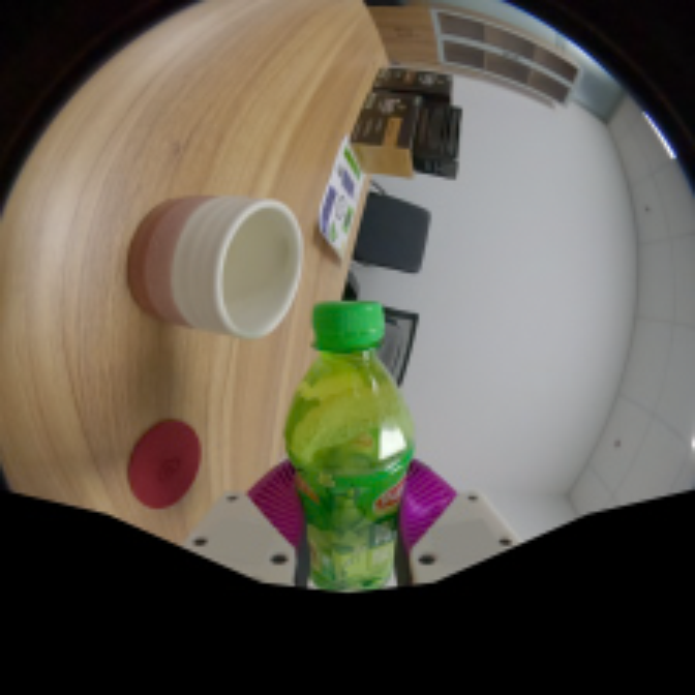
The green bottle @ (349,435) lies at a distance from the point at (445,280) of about 151.2 centimetres.
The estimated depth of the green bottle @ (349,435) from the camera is 8.8 centimetres.
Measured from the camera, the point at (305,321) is 38.2 centimetres away.
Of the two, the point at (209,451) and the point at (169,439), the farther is the point at (209,451).
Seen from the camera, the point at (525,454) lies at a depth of 140.5 centimetres.
